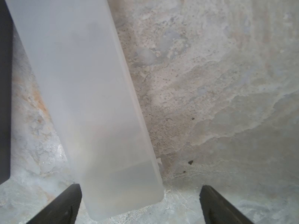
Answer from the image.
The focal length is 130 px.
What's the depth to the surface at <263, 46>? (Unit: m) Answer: 0.125
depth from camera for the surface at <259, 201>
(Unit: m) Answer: 0.137
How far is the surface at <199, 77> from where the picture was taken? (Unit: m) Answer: 0.124
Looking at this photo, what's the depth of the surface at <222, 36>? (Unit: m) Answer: 0.123
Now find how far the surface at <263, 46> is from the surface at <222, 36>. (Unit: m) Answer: 0.038
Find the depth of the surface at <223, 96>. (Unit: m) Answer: 0.127
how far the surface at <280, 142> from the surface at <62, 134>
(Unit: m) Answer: 0.215
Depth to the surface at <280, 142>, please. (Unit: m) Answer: 0.133
